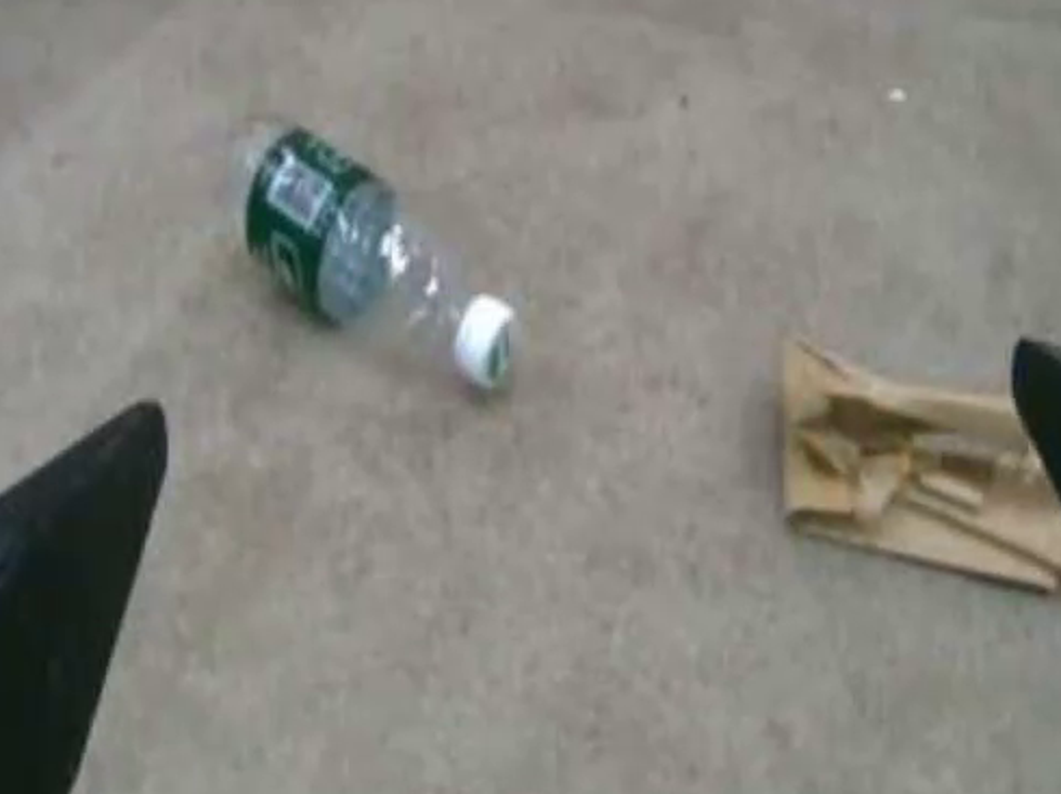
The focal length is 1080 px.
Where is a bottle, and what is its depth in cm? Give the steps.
Pixel: (332, 232)
Endpoints: (236, 153), (505, 383)
Span in pixels = √((505 − 236)² + (383 − 153)²) = 354 px
Physical span ≈ 16.9 cm
Depth = focal length × physical span / span in pixels = 1080 × 16.9 / 354 = 51.6 cm
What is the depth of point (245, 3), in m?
0.83
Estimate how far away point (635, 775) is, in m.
0.39
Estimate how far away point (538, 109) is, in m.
0.73
